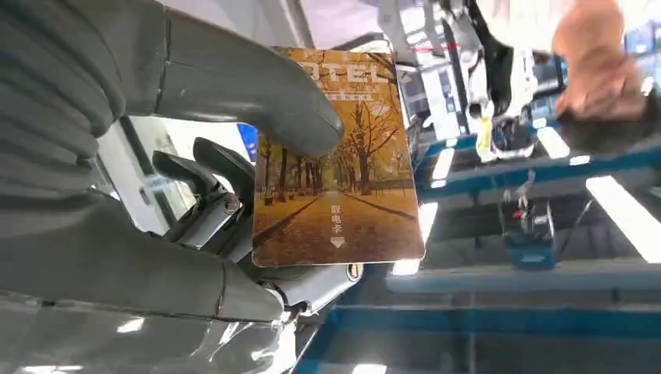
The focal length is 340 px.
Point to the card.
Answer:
[337, 160]

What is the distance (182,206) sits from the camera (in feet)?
11.07
